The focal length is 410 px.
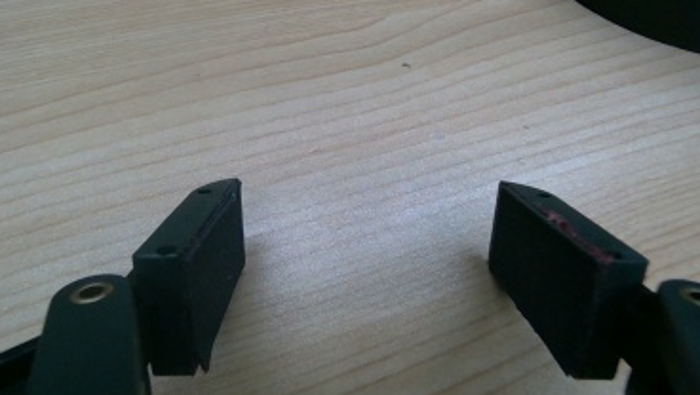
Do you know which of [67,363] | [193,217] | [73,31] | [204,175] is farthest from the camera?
[73,31]

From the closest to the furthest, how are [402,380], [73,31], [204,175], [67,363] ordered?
[67,363] → [402,380] → [204,175] → [73,31]

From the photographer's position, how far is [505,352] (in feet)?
0.342

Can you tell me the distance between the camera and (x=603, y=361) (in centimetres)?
7.0

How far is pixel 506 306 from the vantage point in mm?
110

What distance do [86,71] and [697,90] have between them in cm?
21.2

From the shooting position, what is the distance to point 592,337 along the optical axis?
0.224 feet

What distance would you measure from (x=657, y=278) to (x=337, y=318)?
87 mm

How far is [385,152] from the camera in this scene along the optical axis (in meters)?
0.128

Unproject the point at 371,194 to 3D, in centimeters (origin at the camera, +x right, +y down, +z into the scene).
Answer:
(0.6, -0.1, 12.2)

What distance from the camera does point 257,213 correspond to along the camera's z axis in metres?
0.117

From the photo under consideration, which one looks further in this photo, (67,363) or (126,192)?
(126,192)

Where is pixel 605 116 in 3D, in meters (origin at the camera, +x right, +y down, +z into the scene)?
(0.085, -0.027, 0.140)

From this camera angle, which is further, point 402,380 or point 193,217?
point 402,380

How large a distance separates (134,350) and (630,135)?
0.496 ft

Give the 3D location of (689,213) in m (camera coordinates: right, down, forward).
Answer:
(0.099, 0.005, 0.125)

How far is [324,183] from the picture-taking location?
0.122 metres

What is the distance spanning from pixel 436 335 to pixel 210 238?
2.47 inches

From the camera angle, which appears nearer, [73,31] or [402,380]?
[402,380]

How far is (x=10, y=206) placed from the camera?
112mm

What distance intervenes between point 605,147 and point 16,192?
0.591 ft

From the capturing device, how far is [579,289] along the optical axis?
6.9 cm
